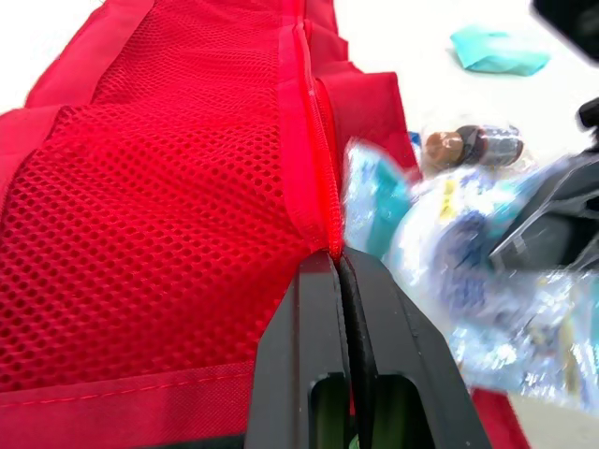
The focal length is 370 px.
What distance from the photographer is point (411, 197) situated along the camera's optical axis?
11.3 cm

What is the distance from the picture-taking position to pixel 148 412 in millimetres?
94

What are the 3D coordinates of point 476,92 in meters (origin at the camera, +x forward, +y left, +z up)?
(0.322, -0.157, 0.120)

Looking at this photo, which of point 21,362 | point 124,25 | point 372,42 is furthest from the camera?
point 372,42

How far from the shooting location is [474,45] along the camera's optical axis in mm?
341

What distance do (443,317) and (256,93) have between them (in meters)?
0.119

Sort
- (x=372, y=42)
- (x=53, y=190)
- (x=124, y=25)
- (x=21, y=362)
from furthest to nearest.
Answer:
(x=372, y=42) > (x=124, y=25) > (x=53, y=190) > (x=21, y=362)

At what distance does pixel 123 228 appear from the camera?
117 mm

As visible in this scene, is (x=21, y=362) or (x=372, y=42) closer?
(x=21, y=362)

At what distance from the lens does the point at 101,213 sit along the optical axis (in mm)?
121

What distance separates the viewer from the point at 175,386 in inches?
3.82

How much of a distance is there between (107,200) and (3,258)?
35mm

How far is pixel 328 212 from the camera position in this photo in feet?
0.341

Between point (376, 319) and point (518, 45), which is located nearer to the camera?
point (376, 319)

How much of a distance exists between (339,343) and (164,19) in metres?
0.223

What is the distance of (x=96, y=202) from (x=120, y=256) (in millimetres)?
24

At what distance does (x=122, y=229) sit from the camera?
117 mm

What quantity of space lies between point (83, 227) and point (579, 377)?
15.6 cm

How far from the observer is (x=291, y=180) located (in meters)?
0.117

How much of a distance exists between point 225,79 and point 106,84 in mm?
58

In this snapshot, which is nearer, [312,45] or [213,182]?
[213,182]

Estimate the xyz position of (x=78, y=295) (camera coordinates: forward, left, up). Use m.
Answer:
(0.109, 0.066, -0.020)

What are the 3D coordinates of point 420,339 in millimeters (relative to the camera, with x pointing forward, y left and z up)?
(63, -21, -19)
